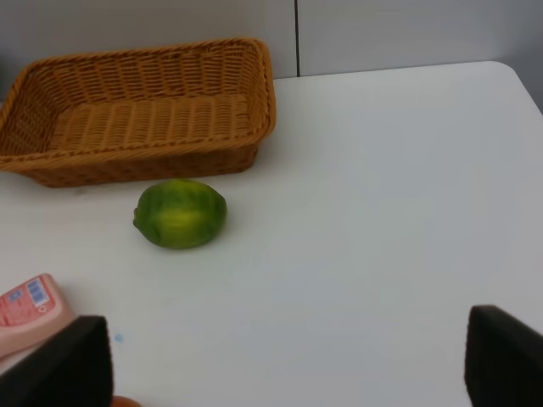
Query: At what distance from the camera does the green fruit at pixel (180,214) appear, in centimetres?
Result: Approximately 45.3 centimetres.
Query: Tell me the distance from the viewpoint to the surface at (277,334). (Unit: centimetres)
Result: Approximately 42.2 centimetres.
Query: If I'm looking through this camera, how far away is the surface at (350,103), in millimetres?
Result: Approximately 633 millimetres.
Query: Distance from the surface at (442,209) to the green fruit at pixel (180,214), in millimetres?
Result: Approximately 253 millimetres.
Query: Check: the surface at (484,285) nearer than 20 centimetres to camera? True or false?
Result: False.
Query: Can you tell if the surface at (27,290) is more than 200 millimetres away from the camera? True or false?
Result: True.
